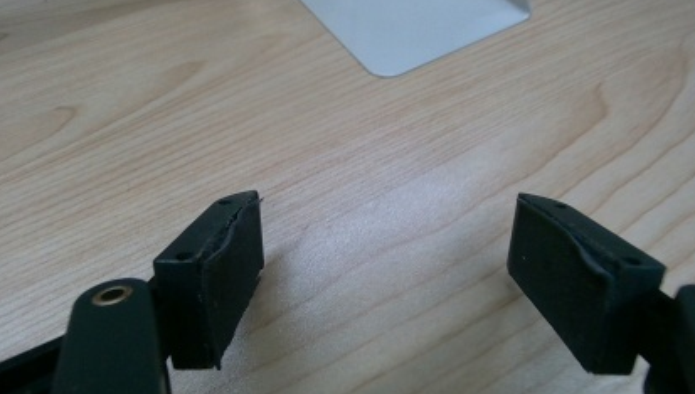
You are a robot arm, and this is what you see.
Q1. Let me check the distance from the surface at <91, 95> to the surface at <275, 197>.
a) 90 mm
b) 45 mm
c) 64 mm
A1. a) 90 mm

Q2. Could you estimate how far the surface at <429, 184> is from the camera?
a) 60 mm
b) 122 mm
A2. b) 122 mm

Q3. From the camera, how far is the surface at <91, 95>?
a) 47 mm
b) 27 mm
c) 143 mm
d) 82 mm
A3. c) 143 mm

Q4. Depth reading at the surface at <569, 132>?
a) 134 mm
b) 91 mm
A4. a) 134 mm

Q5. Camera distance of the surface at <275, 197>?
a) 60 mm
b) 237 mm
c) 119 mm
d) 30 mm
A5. c) 119 mm

